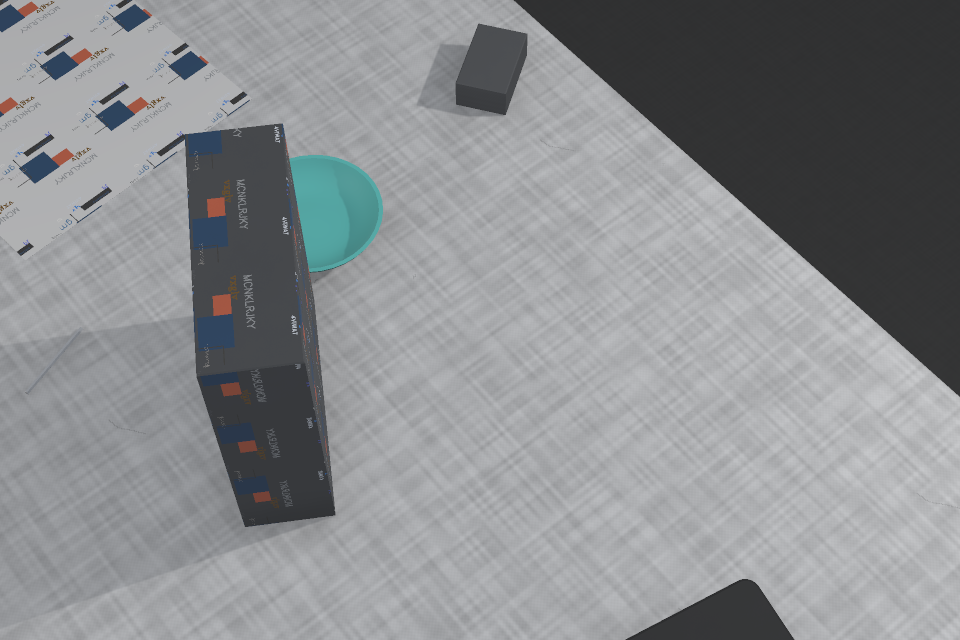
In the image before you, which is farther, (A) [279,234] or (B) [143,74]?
(B) [143,74]

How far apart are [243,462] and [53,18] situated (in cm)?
48.7

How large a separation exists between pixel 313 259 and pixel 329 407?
0.118m

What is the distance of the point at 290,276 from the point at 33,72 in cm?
44.2

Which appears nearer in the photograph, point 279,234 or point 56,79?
point 279,234

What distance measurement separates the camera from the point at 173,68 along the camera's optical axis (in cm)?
117.6

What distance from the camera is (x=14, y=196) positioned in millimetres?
1111

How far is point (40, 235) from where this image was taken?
3.585 feet

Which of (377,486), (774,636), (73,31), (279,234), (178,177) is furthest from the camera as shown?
(73,31)

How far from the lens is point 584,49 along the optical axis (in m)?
2.403

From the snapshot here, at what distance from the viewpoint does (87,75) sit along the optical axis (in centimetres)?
117.3

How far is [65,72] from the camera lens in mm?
1175

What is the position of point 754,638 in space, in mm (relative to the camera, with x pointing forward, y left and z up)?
(917, -165, -191)

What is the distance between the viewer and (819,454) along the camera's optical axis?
99.6 centimetres

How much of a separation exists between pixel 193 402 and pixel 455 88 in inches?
12.71

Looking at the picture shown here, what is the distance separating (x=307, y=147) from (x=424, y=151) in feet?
0.285

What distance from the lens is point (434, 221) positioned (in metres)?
1.098

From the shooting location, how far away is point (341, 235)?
1.087 meters

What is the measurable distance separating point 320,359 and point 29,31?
0.387 metres

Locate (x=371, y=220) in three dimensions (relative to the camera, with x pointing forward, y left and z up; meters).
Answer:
(1.083, 0.077, 0.070)

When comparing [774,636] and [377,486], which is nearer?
[774,636]

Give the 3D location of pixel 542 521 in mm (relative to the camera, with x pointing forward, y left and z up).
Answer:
(972, -40, -128)

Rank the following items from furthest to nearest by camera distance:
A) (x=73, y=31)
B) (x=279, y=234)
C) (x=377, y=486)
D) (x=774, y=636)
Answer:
1. (x=73, y=31)
2. (x=377, y=486)
3. (x=774, y=636)
4. (x=279, y=234)
